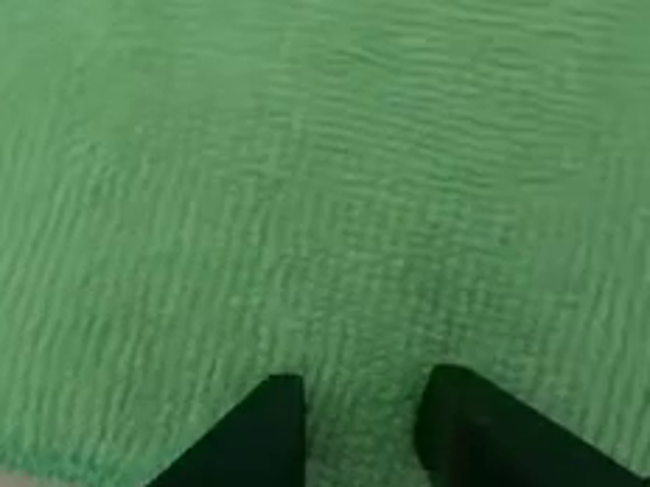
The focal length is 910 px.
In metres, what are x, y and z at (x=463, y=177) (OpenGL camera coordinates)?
(0.017, 0.008, -0.114)

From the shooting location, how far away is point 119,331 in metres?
0.114

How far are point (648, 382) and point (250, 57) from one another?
63 mm

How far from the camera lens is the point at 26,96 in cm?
11.9

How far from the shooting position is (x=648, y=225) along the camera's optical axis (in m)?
0.112

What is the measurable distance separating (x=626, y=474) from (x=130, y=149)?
72 millimetres

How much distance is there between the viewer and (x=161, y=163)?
117 millimetres

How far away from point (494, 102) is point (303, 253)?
0.100ft

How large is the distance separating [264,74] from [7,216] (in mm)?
38

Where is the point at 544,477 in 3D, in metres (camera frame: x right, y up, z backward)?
(0.018, -0.020, -0.077)

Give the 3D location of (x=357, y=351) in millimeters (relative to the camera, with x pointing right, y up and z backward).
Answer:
(4, -13, -112)

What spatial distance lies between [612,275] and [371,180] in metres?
0.031

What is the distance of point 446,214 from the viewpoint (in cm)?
11.3

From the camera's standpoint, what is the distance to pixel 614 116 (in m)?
0.114

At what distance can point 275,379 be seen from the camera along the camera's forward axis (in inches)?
4.06

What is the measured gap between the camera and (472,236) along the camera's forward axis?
11.3 cm

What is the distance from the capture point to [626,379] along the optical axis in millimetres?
109
